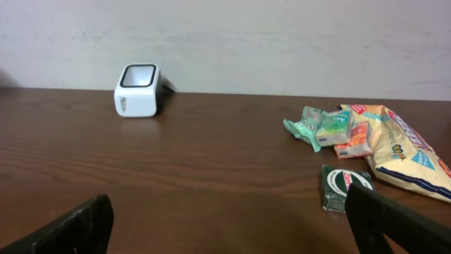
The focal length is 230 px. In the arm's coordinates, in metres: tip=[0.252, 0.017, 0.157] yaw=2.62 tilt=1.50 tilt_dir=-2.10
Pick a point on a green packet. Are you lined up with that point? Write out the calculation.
Green packet: at (337, 177)
Spot straight below the gripper: below the image
Gap right in the image ≈ 0.157 m
Gap up in the image ≈ 0.176 m
Image right, in the arm's axes = (cos(yaw), sin(yaw)) = (cos(2.62), sin(2.62)) = (-0.867, 0.498)
Image up, in the arm's axes = (-sin(yaw), cos(yaw)) = (-0.498, -0.867)
Move = gap right · image right + gap up · image up = 0.157 · (-0.867, 0.498) + 0.176 · (-0.498, -0.867) = (-0.224, -0.074) m
Goal = tip + move = (0.252, 0.017) + (-0.224, -0.074) = (0.028, -0.057) m
Length of the move = √((-0.224)² + (-0.074)²) = 0.236 m
Lined up (within 0.02 m)? 0.236 ≥ 0.02, so no
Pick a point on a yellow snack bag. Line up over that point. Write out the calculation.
Yellow snack bag: at (406, 164)
Spot straight below the gripper: below the image
Gap right in the image ≈ 0.241 m
Gap up in the image ≈ 0.172 m
Image right, in the arm's axes = (cos(yaw), sin(yaw)) = (cos(2.62), sin(2.62)) = (-0.867, 0.498)
Image up, in the arm's axes = (-sin(yaw), cos(yaw)) = (-0.498, -0.867)
Move = gap right · image right + gap up · image up = 0.241 · (-0.867, 0.498) + 0.172 · (-0.498, -0.867) = (-0.295, -0.029) m
Goal = tip + move = (0.252, 0.017) + (-0.295, -0.029) = (-0.043, -0.012) m
Length of the move = √((-0.295)² + (-0.029)²) = 0.296 m
Lined up before moving (within 0.02 m)? 0.296 ≥ 0.02, so no
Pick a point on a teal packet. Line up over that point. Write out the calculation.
Teal packet: at (303, 129)
Spot straight below the gripper: below the image
Gap right in the image ≈ 0.145 m
Gap up in the image ≈ 0.297 m
Image right, in the arm's axes = (cos(yaw), sin(yaw)) = (cos(2.62), sin(2.62)) = (-0.867, 0.498)
Image up, in the arm's axes = (-sin(yaw), cos(yaw)) = (-0.498, -0.867)
Move = gap right · image right + gap up · image up = 0.145 · (-0.867, 0.498) + 0.297 · (-0.498, -0.867) = (-0.274, -0.185) m
Goal = tip + move = (0.252, 0.017) + (-0.274, -0.185) = (-0.022, -0.168) m
Length of the move = √((-0.274)² + (-0.185)²) = 0.331 m
Lined up before moving (within 0.02 m)? 0.331 ≥ 0.02, so no
